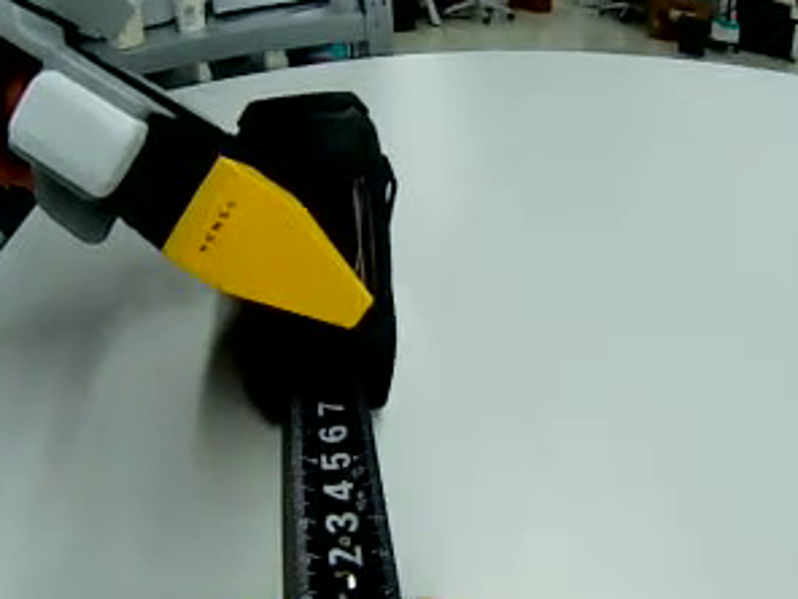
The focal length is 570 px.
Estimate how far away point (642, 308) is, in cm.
21.2
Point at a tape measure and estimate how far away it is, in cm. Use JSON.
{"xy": [341, 570], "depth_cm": 12.2}
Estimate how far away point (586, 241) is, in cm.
25.1
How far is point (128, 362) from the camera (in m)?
0.213
